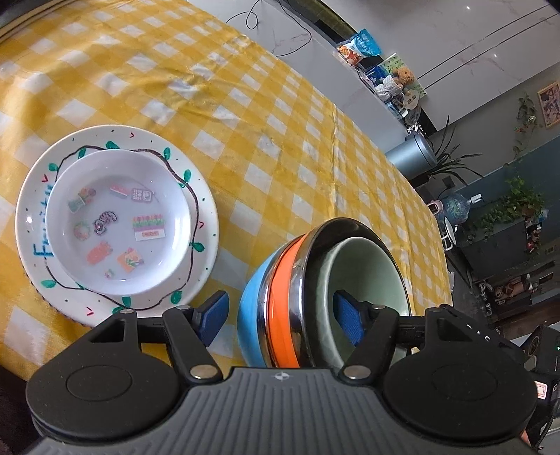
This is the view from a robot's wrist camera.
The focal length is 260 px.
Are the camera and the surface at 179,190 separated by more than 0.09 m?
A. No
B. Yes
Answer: B. Yes
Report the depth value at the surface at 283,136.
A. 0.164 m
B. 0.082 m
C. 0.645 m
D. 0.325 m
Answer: D. 0.325 m
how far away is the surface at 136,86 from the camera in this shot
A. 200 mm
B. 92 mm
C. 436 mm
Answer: A. 200 mm
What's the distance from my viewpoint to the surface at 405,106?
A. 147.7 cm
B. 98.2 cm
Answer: A. 147.7 cm
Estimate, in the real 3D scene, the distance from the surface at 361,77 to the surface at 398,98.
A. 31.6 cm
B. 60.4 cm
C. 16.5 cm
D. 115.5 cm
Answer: A. 31.6 cm
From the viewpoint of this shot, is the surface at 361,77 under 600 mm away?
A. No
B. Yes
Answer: A. No
